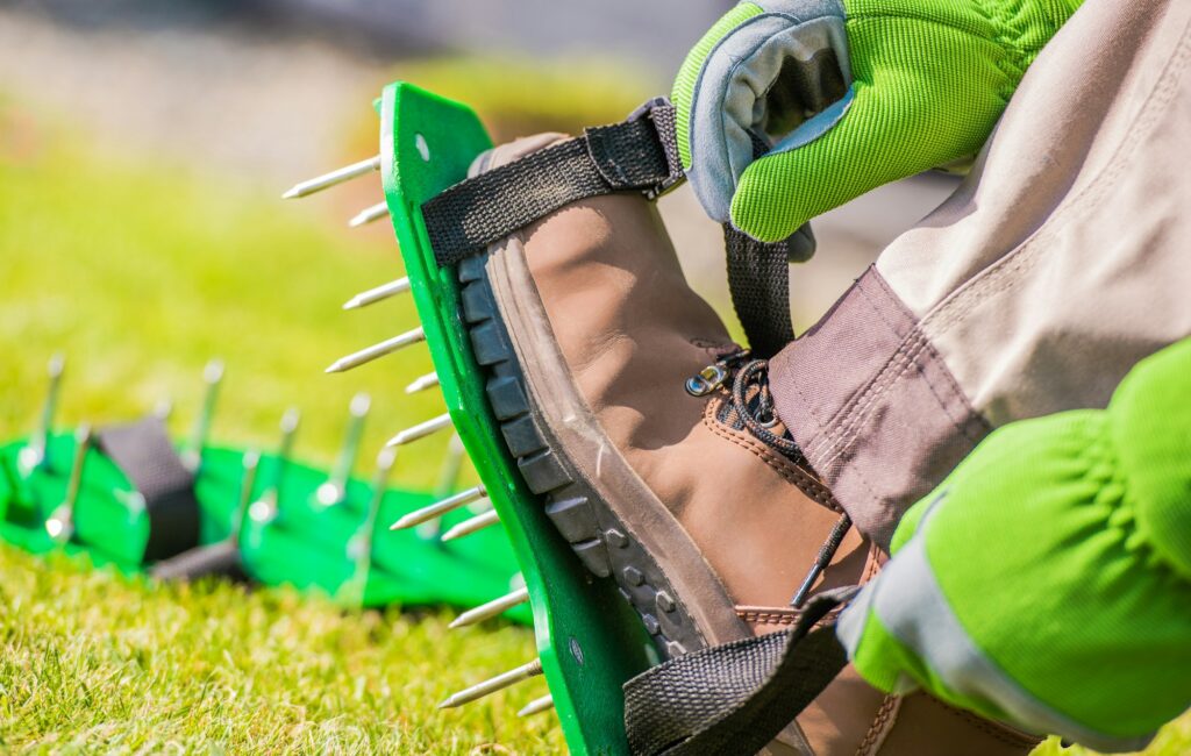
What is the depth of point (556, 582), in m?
1.60
